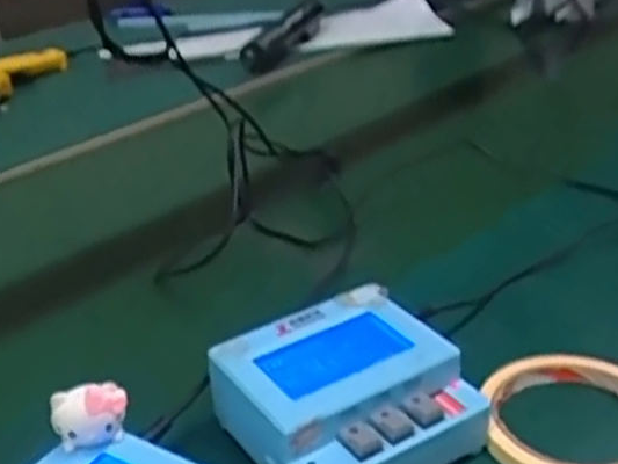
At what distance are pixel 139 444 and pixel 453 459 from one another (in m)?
0.150

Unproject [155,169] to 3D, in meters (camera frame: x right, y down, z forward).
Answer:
(-0.114, -0.046, 0.653)

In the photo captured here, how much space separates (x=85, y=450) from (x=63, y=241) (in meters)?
0.380

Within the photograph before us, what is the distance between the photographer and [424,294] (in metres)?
0.678

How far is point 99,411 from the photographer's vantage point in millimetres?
364

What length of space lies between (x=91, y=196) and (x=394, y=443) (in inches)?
15.29

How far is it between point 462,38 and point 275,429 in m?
0.908

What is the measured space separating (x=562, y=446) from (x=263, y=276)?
0.264 meters

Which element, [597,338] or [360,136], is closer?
[597,338]

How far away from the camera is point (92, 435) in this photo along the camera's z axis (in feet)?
1.197

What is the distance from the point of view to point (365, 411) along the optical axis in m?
0.402

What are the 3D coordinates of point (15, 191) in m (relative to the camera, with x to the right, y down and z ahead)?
(-0.240, -0.033, 0.713)

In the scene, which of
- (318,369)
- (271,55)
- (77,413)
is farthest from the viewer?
(271,55)

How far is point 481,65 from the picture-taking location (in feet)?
4.047

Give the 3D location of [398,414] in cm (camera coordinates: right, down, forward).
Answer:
(4.1, 8.4, 40.6)

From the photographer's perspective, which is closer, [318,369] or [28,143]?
[318,369]

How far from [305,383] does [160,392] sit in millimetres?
231

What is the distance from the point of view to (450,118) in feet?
4.159

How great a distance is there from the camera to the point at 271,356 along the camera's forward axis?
43.1cm

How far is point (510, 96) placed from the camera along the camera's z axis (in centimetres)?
123.1

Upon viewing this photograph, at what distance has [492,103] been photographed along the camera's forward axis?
4.075 feet

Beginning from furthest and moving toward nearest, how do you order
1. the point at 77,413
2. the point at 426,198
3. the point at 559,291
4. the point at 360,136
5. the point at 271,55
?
the point at 360,136 → the point at 271,55 → the point at 426,198 → the point at 559,291 → the point at 77,413

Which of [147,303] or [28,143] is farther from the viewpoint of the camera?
[28,143]
